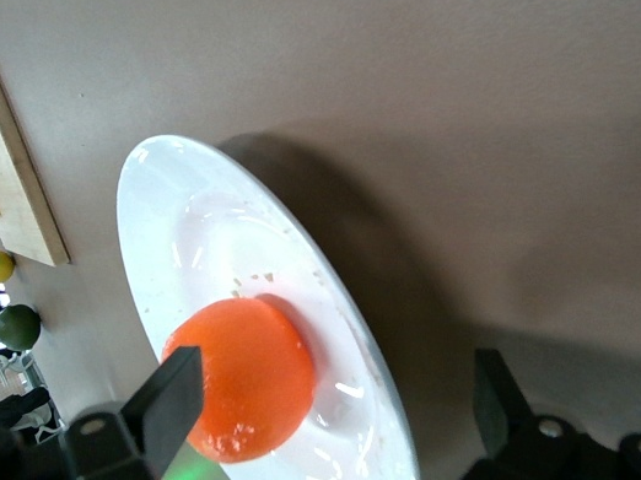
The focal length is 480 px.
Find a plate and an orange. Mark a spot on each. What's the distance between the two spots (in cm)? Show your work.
Plate: at (208, 237), depth ≈ 26.0 cm
Orange: at (257, 366), depth ≈ 20.2 cm
Gap in the image plane ≈ 6.4 cm
Depth gap = 26.0 - 20.2 = 5.8 cm
Total distance = √(gap in the image plane² + depth gap²) = √(6.4² + 5.8²) = 8.6 cm
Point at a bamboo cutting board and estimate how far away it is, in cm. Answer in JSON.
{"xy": [25, 225], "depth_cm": 58.3}
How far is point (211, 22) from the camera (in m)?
0.210
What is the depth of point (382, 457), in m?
0.190
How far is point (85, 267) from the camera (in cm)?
50.9
